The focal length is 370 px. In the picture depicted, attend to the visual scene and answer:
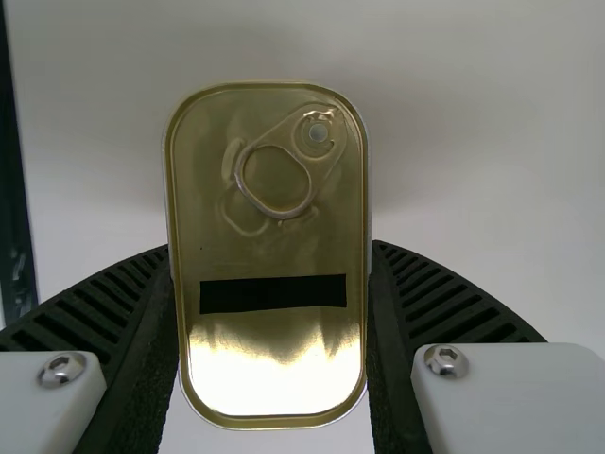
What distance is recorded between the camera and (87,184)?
0.551ft

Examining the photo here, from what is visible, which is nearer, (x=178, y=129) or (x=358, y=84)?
(x=178, y=129)

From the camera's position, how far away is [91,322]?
3.19 inches

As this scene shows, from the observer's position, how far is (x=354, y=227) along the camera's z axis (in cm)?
10.3

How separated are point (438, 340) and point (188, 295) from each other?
6.5cm

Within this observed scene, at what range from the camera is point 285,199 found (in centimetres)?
10.1

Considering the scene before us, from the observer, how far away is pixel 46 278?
17.3 cm

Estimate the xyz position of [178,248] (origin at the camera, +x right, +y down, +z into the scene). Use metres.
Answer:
(-0.034, 0.006, 0.101)

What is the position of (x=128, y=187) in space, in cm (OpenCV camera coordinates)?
(-8.0, -1.8, 16.8)

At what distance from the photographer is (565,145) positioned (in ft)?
0.549

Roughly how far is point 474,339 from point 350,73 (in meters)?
0.127

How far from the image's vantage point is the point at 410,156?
0.167 m

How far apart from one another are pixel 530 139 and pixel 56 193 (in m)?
0.218

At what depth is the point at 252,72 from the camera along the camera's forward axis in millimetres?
162

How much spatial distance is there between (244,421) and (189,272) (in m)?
0.045

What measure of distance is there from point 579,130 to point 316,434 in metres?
0.190

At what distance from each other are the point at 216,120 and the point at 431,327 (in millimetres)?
74

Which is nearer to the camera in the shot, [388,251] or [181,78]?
[388,251]

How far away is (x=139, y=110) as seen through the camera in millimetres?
164

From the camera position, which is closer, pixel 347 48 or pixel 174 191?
pixel 174 191

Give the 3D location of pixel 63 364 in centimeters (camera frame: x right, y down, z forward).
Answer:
(-4.2, 2.4, 6.4)
